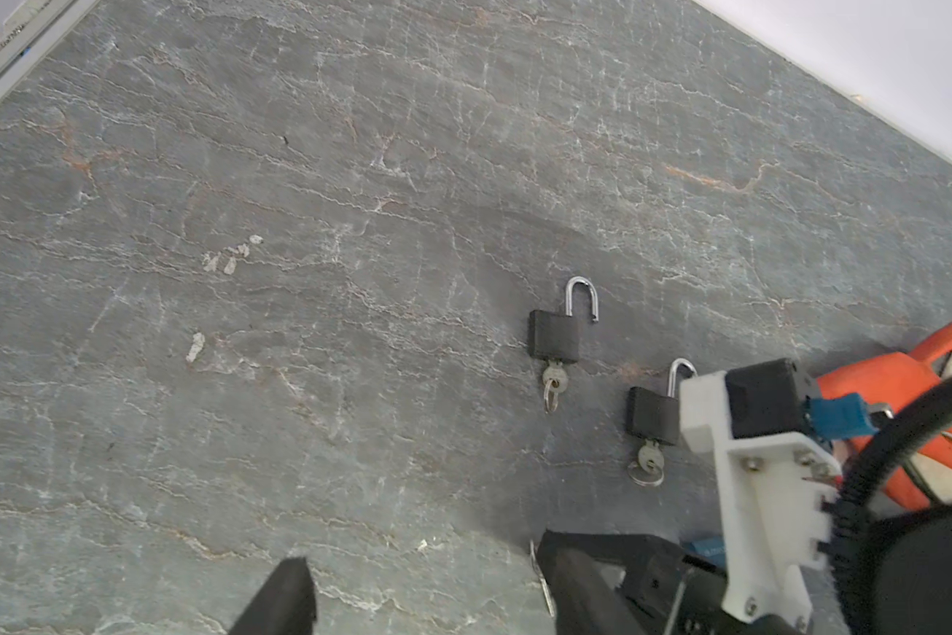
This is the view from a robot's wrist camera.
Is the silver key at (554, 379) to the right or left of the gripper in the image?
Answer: right
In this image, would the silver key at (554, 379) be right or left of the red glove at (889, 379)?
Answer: left
